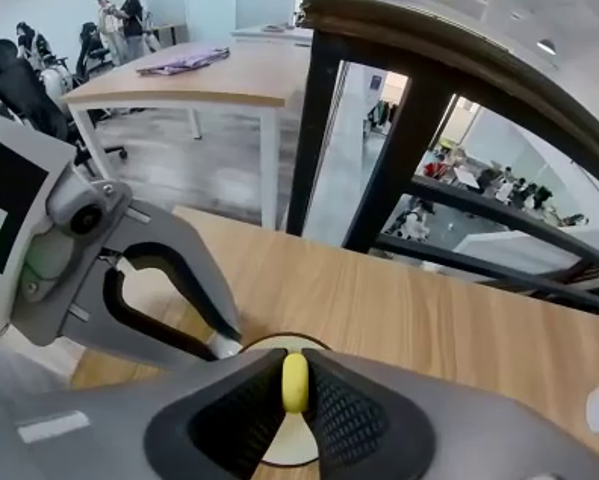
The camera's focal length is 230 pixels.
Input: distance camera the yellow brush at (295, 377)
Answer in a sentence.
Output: The camera is 86 mm from the yellow brush at (295, 377).
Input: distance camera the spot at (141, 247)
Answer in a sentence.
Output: The camera is 127 mm from the spot at (141, 247).
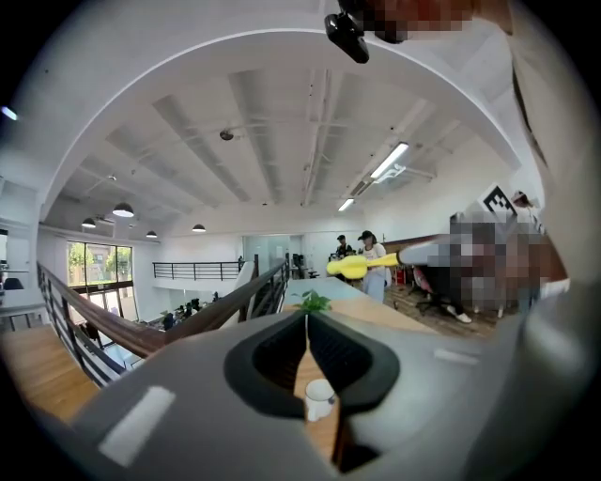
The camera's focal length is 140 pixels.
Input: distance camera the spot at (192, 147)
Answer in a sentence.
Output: The camera is 2375 mm from the spot at (192, 147).
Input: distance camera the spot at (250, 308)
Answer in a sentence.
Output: The camera is 4487 mm from the spot at (250, 308).
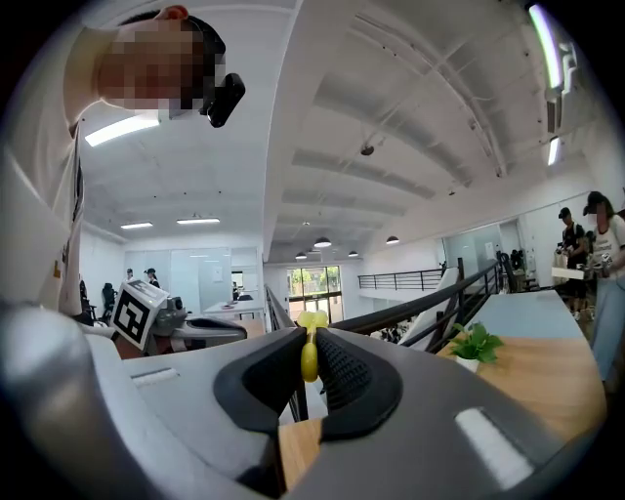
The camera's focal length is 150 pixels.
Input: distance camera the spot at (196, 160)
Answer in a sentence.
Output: The camera is 2304 mm from the spot at (196, 160).
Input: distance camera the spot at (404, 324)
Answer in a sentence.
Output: The camera is 5283 mm from the spot at (404, 324).
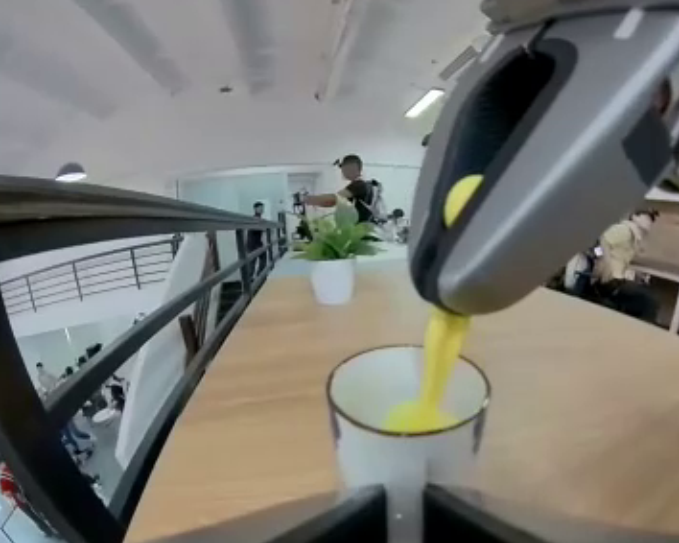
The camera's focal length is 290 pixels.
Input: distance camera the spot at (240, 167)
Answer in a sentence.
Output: The camera is 5638 mm from the spot at (240, 167).
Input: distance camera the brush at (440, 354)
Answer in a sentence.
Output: The camera is 94 mm from the brush at (440, 354).
